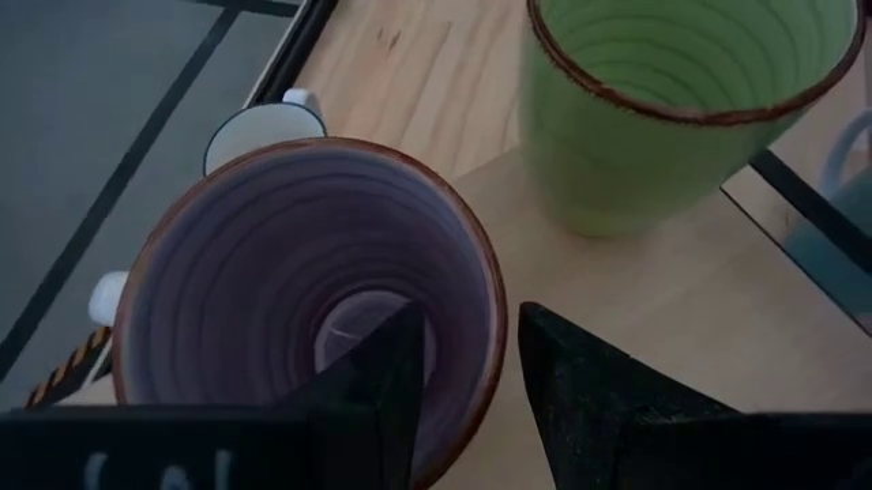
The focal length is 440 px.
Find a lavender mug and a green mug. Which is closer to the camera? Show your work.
Lavender mug: pixel (322, 232), depth ≈ 12.4 cm
Green mug: pixel (671, 82), depth ≈ 17.3 cm
Comparison: 12.4 < 17.3
Closer to the camera: lavender mug
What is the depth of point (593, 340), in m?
0.082
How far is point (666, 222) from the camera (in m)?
0.205
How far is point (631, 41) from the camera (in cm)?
16.6
